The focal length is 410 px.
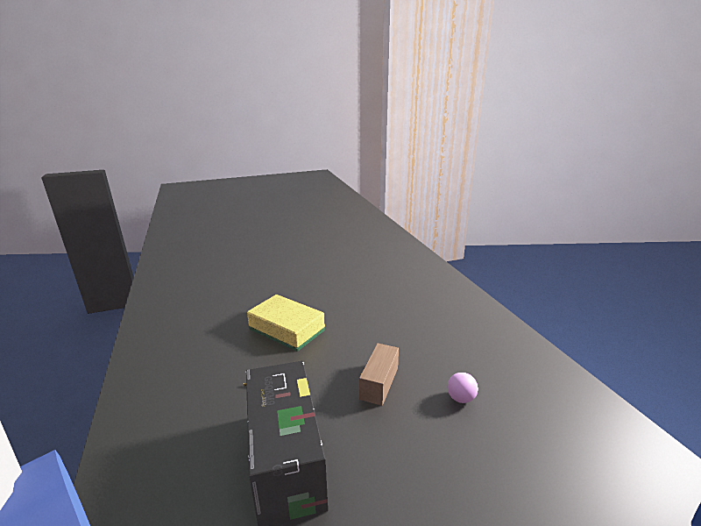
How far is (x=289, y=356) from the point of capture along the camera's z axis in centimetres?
59.2

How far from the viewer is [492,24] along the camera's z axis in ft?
7.390

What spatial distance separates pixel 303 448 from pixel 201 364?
27.3 centimetres

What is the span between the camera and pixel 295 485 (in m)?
0.359

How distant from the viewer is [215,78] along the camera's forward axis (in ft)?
7.665

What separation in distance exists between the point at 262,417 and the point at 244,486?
0.253 ft

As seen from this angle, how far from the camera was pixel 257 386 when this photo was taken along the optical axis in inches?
17.14

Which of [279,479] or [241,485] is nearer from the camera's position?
[279,479]

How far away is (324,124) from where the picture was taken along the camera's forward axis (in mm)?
2457

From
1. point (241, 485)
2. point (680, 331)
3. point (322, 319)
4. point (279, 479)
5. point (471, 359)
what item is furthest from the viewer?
point (680, 331)

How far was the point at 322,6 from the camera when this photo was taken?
219.7cm

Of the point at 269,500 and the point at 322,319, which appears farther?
the point at 322,319

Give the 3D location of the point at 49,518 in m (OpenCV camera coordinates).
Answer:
(-0.118, 0.100, 0.162)

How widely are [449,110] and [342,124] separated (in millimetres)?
638

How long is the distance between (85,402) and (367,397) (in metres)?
1.485

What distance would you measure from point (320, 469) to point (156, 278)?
59.9 cm

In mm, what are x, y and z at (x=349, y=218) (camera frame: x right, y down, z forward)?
(-4, -120, 1118)

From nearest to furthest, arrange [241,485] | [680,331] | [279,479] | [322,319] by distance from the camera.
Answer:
[279,479], [241,485], [322,319], [680,331]

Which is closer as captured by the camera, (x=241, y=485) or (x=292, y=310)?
(x=241, y=485)

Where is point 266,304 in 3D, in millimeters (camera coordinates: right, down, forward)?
(-133, 66, 656)

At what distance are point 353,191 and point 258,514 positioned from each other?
3.602 ft

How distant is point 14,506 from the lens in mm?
163

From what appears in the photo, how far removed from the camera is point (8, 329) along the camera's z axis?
1.976m
